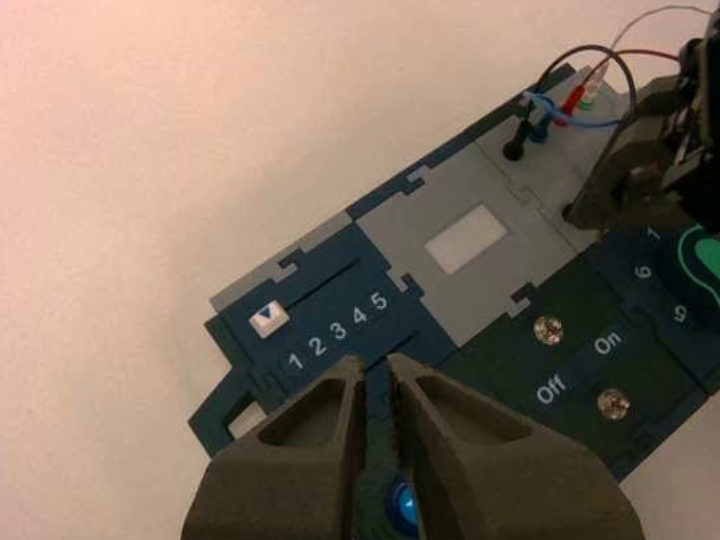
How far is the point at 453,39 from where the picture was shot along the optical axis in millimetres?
519

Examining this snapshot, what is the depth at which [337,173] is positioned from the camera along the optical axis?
0.465 m

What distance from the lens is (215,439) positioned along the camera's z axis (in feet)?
1.006

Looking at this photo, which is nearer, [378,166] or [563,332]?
[563,332]

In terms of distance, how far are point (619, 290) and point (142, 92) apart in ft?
1.285

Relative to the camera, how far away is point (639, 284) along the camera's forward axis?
357mm

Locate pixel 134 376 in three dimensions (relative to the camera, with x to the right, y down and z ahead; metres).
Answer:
(-0.158, 0.075, 0.399)

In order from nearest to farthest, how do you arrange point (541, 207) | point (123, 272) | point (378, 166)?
1. point (541, 207)
2. point (123, 272)
3. point (378, 166)

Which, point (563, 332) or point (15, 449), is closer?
point (563, 332)

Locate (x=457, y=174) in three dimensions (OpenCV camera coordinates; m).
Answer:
(0.062, -0.061, 0.374)

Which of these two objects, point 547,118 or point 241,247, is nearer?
point 547,118

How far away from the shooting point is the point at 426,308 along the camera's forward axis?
34.2 cm

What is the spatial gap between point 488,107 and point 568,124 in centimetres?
11.7

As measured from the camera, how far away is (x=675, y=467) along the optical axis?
0.405 m

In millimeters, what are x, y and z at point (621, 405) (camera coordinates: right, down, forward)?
(147, 77, 330)

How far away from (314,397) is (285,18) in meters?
0.478

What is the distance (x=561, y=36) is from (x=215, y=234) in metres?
0.356

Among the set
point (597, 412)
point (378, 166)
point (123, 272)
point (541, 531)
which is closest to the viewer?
point (541, 531)

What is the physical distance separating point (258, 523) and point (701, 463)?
1.420ft

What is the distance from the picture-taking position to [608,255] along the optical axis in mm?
362

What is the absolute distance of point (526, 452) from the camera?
0.084 meters

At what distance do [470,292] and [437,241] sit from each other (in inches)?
1.47

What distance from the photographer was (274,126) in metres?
0.475
